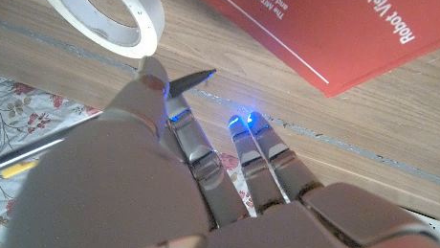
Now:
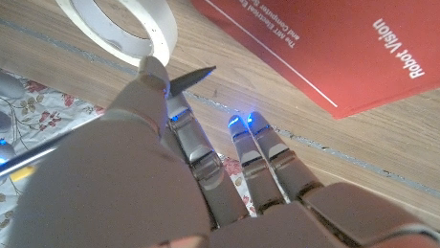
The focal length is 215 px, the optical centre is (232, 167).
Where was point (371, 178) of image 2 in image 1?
[365, 165]
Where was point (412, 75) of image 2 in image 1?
[403, 40]
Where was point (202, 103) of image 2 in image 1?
[193, 95]
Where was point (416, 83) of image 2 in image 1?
[407, 49]
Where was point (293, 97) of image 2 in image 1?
[284, 81]
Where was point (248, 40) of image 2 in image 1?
[236, 14]
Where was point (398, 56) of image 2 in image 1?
[388, 19]
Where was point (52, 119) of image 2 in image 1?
[40, 121]
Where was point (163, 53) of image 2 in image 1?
[150, 39]
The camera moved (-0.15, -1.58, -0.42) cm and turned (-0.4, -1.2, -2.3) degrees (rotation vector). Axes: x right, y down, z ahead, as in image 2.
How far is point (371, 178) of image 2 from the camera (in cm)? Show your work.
In image 1: (365, 165)
Lens distortion: small
Without the rotation = (365, 165) rotated by (0.4, 1.2, 2.3) degrees = (371, 169)
Shift in y = 169 - 178 = -9 px, too small to triangulate
Depth by eye ≈ 40.2 cm
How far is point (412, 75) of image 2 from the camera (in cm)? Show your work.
In image 1: (403, 40)
Lens distortion: small, but non-square pixels can throw off triangulation
Depth by eye ≈ 13.5 cm
